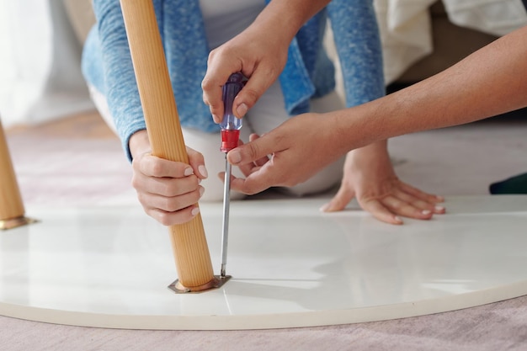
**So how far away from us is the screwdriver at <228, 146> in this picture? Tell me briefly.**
The z-distance from the camera to the screwdriver at <228, 146> is 1149 mm.

